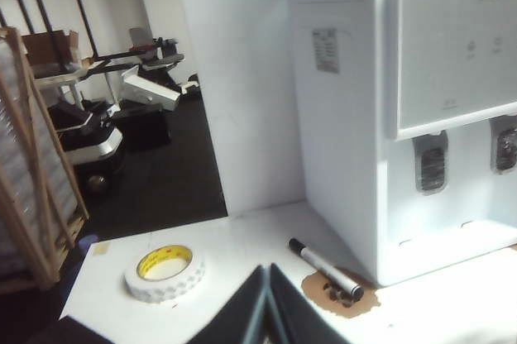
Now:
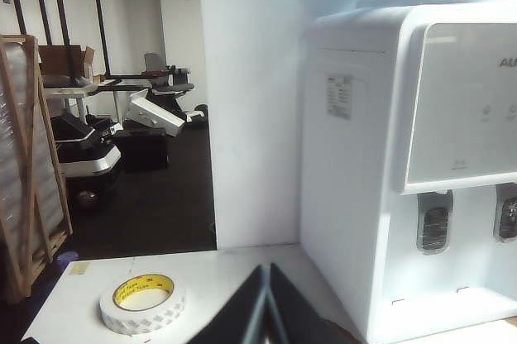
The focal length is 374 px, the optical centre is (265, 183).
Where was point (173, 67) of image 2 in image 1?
[160, 39]
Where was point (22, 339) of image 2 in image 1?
[59, 318]
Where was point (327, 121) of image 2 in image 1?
[318, 76]
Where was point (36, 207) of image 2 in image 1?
[50, 197]
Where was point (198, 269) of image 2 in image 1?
[212, 236]
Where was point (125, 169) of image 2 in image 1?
[129, 150]
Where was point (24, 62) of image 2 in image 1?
[10, 55]
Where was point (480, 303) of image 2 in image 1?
[483, 235]
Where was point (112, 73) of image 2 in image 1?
[99, 54]
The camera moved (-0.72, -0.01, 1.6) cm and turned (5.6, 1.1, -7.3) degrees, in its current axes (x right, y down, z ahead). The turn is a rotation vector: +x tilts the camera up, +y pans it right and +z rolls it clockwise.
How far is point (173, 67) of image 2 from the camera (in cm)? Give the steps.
In image 1: (160, 39)
Lens distortion: small
With the camera's turn undone = (160, 39) rotated by (-5.6, -1.1, 7.3) degrees = (172, 67)
Disparity in x = 172 - 173 = -1 px, too small to triangulate
Depth by eye ≈ 348.3 cm
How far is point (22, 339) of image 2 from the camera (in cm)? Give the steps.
In image 1: (59, 318)
Lens distortion: small
With the camera's turn undone = (59, 318) rotated by (-5.6, -1.1, 7.3) degrees = (23, 333)
Disparity in y = 333 - 339 = -6 px, too small to triangulate
Depth by eye ≈ 49.8 cm
